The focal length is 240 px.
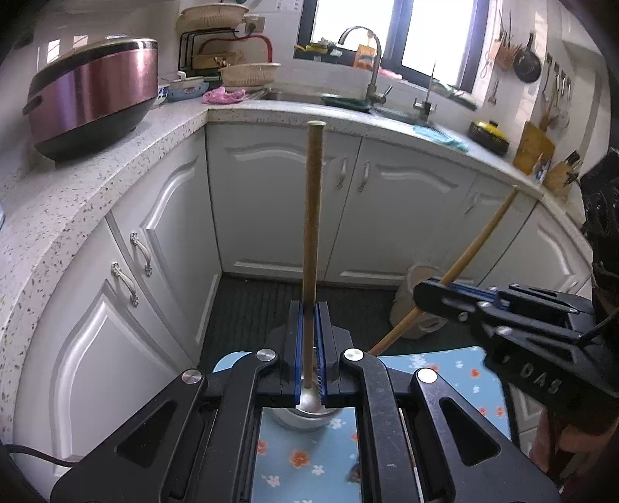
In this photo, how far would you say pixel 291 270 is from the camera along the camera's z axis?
3.324 feet

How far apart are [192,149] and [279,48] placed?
74.9 cm

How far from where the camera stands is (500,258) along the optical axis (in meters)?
0.96

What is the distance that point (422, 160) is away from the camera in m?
0.65

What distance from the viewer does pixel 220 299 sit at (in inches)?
38.43

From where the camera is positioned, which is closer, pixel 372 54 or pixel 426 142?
pixel 426 142

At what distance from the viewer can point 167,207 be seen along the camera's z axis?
46.1 centimetres

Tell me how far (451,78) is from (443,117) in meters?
0.34

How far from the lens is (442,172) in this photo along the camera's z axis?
67.2cm

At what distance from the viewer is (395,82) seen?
34.71 inches

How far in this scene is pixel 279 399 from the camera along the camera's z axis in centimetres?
6.8

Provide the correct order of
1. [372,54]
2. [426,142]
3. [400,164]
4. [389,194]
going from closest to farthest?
[426,142], [400,164], [389,194], [372,54]

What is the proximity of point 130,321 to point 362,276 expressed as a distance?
2.975 feet

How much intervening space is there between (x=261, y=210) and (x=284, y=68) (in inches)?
28.69

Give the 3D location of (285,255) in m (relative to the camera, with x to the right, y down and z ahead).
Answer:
(-0.084, 0.011, 0.963)

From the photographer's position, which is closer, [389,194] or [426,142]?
[426,142]

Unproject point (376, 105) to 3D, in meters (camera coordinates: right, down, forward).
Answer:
(0.327, -0.685, 0.920)

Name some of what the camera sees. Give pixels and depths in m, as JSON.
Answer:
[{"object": "blue table", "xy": [457, 372], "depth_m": 0.368}, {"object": "metal jar", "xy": [306, 416], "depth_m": 0.209}]
